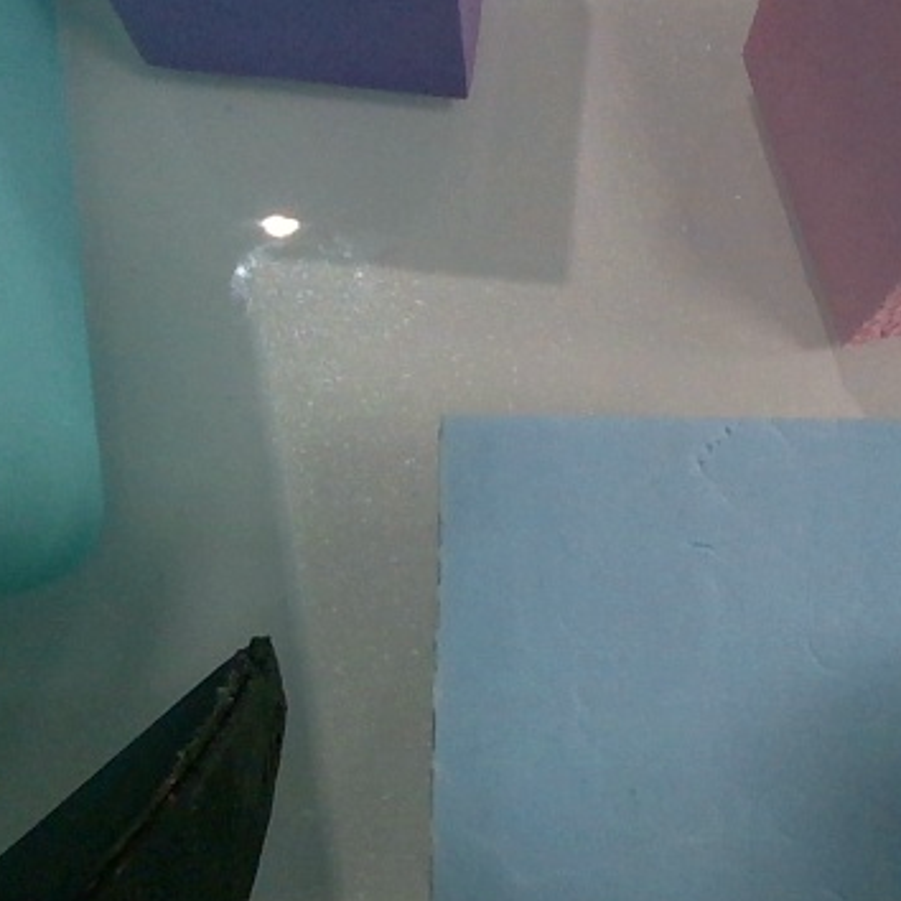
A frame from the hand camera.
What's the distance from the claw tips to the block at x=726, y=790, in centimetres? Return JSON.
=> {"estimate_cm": 1.6}
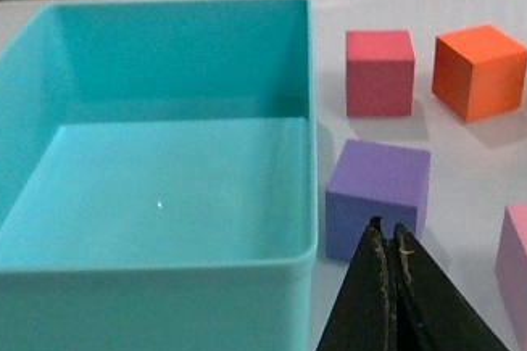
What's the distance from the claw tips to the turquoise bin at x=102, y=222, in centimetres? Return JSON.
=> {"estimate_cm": 40.8}
